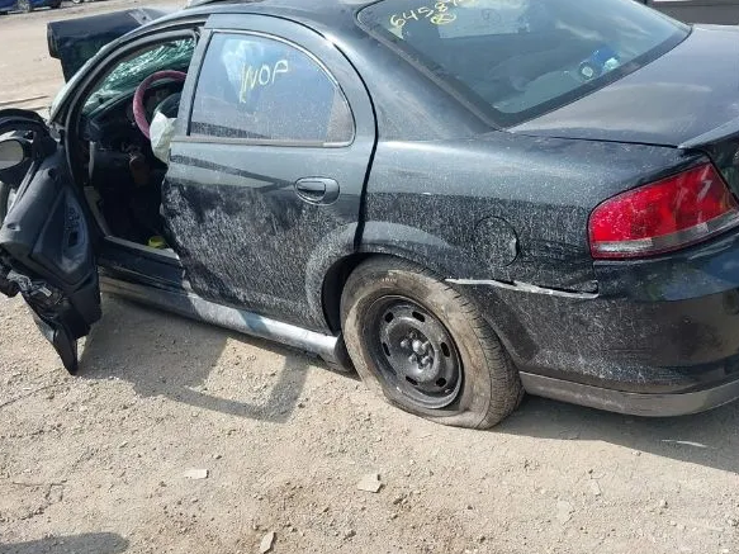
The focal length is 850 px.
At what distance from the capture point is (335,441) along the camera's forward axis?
325cm

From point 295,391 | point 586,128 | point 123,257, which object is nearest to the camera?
point 586,128

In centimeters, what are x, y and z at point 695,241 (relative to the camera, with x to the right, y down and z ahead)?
(92, -10, 239)

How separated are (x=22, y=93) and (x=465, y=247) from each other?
10.3 metres

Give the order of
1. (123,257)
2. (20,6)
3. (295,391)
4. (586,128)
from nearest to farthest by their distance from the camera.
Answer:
(586,128), (295,391), (123,257), (20,6)

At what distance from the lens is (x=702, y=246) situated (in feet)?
7.85

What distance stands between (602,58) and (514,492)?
1588mm

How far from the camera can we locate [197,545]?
2.87 m

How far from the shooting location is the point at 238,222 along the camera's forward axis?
348cm

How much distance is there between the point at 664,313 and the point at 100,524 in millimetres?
2054

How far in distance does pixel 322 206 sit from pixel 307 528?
44.0 inches

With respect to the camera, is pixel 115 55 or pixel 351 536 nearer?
pixel 351 536

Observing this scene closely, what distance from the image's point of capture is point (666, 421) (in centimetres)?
301

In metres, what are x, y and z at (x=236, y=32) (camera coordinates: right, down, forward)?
(-0.54, -0.99, 3.46)

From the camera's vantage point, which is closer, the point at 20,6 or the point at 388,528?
the point at 388,528

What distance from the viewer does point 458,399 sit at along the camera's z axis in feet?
10.2

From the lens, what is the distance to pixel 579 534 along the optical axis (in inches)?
103

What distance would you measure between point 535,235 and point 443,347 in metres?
0.66

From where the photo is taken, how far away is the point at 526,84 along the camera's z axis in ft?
9.63

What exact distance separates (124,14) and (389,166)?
11.8 ft

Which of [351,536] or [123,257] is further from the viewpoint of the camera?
[123,257]

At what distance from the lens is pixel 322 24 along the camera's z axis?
3.15 metres

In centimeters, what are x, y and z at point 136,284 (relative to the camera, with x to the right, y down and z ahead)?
(-116, 4, 430)
